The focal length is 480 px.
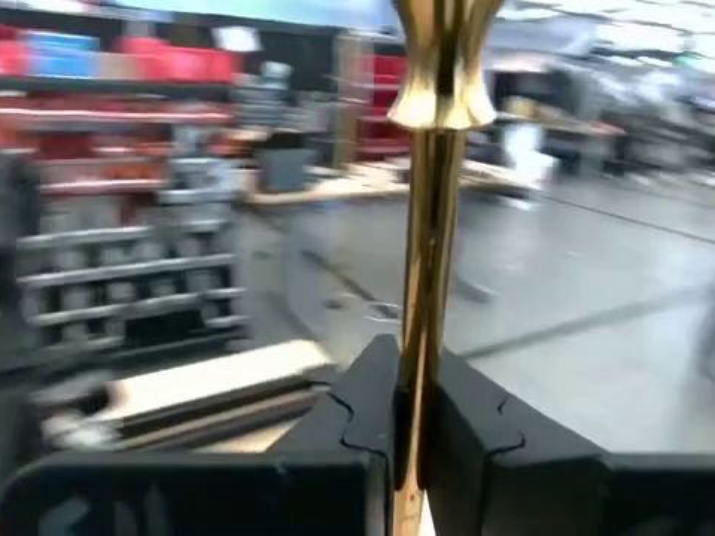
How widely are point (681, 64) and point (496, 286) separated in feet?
11.370

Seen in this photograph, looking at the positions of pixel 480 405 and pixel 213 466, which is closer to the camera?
pixel 213 466

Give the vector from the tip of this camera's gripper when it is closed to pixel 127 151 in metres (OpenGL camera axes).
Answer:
(-0.938, 0.491, -1.814)

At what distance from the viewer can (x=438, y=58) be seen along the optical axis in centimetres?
6.6

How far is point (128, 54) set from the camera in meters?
1.809

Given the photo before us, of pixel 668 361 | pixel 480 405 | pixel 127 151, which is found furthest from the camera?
pixel 668 361

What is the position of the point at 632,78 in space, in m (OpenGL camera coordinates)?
(2.809, 1.942, -4.912)

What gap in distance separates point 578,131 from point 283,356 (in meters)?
5.410

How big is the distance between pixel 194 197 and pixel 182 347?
0.702 m

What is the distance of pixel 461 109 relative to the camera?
0.068 metres

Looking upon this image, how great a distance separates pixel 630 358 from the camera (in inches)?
94.27

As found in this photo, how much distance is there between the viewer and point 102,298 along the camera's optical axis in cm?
203.3

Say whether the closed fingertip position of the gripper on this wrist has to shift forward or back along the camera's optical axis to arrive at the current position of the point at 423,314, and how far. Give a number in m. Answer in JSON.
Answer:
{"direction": "back", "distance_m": 0.030}

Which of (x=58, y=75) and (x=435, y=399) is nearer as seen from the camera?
(x=435, y=399)

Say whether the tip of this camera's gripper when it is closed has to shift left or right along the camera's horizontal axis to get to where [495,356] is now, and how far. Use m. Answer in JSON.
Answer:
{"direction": "right", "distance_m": 0.674}

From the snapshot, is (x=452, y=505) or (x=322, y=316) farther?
(x=322, y=316)

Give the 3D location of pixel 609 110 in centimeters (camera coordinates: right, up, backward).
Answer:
(266.6, 166.0, -507.9)

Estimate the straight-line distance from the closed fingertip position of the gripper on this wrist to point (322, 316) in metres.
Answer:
2.648

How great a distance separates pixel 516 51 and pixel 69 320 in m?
4.880

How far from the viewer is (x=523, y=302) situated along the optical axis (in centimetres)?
296.0

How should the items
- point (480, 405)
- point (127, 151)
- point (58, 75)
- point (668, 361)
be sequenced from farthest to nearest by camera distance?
1. point (668, 361)
2. point (127, 151)
3. point (58, 75)
4. point (480, 405)

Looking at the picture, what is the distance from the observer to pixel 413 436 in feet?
0.274

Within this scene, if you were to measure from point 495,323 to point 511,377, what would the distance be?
1.735 feet

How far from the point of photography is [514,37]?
5014 mm

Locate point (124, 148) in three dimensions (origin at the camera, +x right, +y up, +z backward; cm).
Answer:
(-93.7, 48.2, -191.5)

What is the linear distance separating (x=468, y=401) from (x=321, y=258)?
3.536 meters

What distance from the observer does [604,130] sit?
515.8 cm
